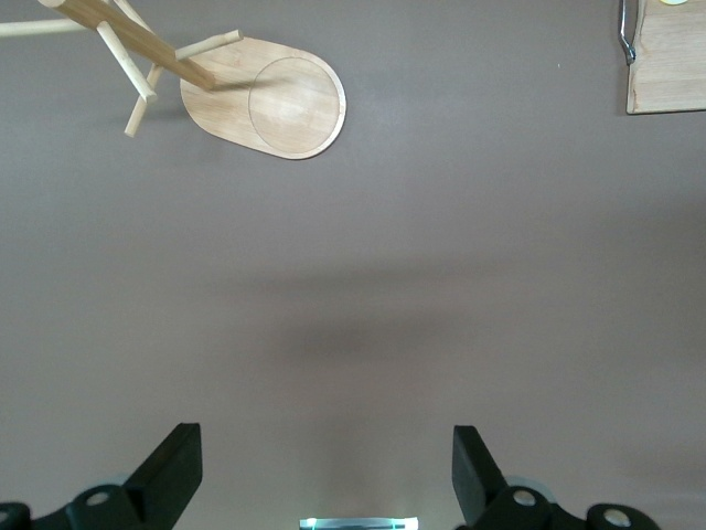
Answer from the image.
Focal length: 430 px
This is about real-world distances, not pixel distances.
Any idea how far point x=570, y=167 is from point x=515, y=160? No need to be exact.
3 inches
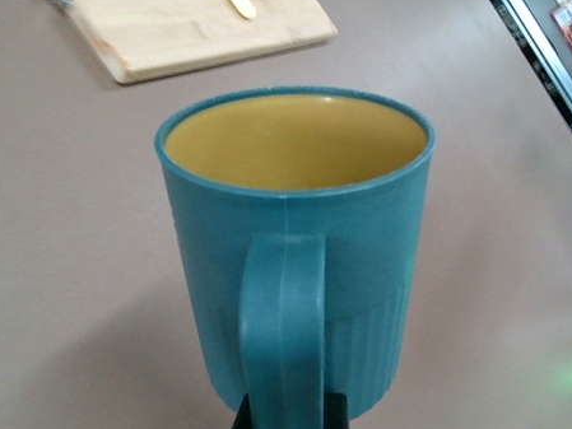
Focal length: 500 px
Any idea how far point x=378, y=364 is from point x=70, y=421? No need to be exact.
7 inches
